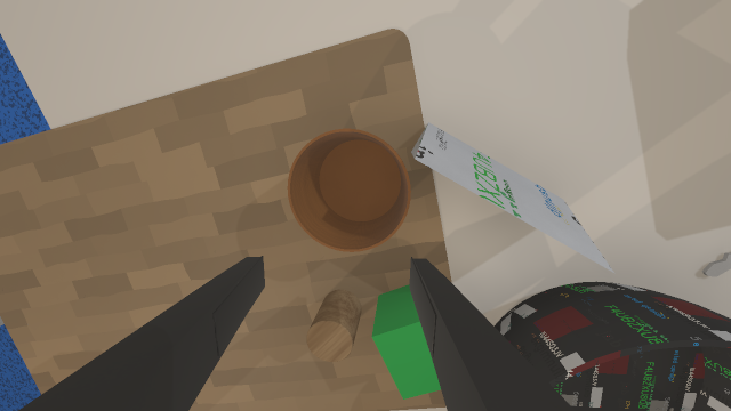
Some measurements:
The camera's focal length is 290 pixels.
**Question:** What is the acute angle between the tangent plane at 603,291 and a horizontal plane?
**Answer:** 77 deg

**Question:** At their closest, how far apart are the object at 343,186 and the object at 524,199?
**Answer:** 0.5 centimetres

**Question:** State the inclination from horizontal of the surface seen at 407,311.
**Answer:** 90 deg

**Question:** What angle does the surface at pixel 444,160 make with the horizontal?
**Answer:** 72 deg

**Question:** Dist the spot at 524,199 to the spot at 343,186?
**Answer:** 10.0 centimetres

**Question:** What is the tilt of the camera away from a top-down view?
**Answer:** 15 deg

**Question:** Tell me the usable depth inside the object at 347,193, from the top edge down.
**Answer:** 3.8 centimetres

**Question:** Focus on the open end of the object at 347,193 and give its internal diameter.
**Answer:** 5.8 centimetres

